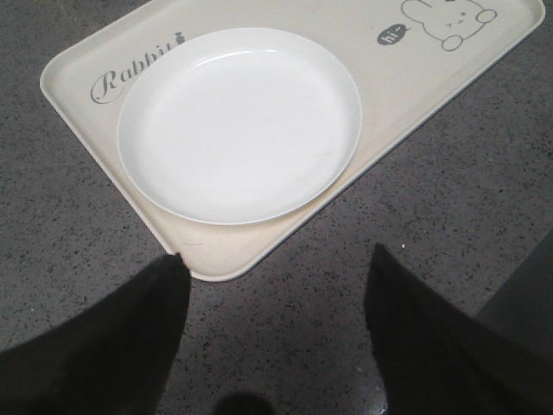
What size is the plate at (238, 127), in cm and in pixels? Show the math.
Real size ≈ 18.3 cm
Edges: (117, 126), (360, 126)
Size in pixels = 360 - 117 = 243 px
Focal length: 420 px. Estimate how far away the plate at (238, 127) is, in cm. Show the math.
Depth = focal length * real size / size in pixels = 420 * 18.3 / 243 = 31.6 cm
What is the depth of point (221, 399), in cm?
24.5
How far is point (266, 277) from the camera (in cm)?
27.8
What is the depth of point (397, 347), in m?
0.10
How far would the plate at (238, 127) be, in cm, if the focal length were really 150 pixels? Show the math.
Depth = focal length * real size / size in pixels = 150 * 18.3 / 243 = 11.3 cm
